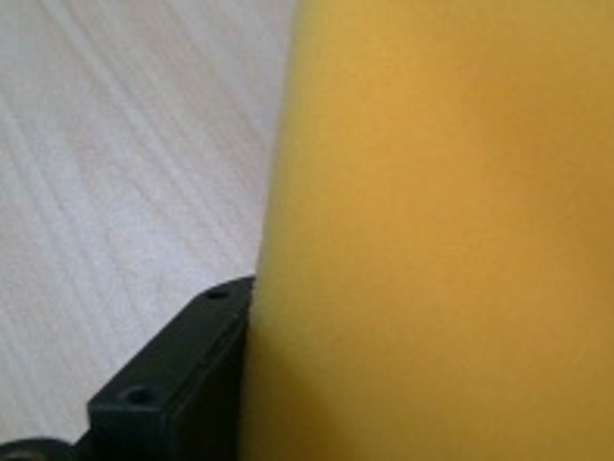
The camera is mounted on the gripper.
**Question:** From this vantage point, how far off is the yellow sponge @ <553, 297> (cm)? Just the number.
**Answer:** 7.3

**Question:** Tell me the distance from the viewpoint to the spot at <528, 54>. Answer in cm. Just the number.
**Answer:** 7.5

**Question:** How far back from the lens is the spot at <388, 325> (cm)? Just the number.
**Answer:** 7.7

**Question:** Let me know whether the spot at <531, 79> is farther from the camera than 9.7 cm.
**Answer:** No.

